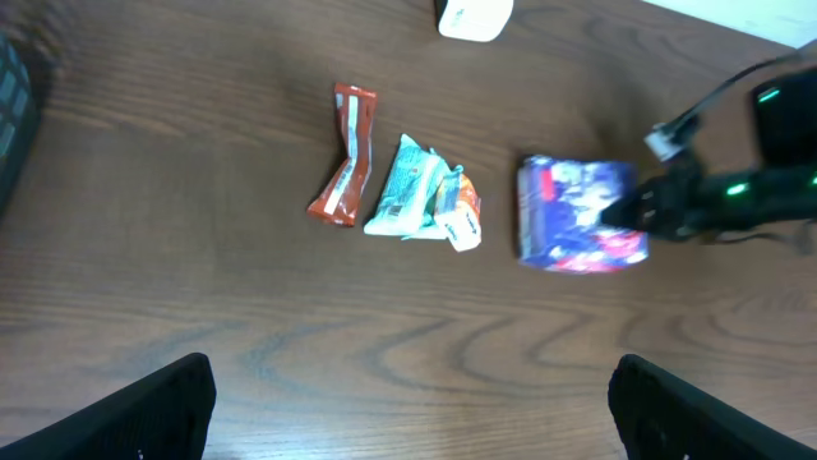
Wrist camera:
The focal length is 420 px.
Are the gripper fingertips closer than 50 centimeters to the orange-and-white packet seen at (457,199)?
(A) Yes
(B) No
(A) Yes
Can you see if the purple box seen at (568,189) is left of the fingertips?
(A) No
(B) Yes
(A) No
What's the approach distance from the fingertips to the purple box?
(A) 38.0 centimeters
(B) 20.7 centimeters
(C) 6.1 centimeters
(D) 11.2 centimeters
(A) 38.0 centimeters
